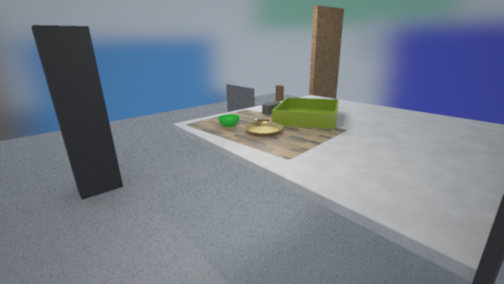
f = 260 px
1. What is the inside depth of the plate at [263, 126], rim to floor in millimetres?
16 mm
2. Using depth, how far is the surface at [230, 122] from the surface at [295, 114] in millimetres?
286 mm
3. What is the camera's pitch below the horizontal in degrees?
20 degrees
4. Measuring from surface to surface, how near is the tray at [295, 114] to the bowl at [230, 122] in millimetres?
146 mm
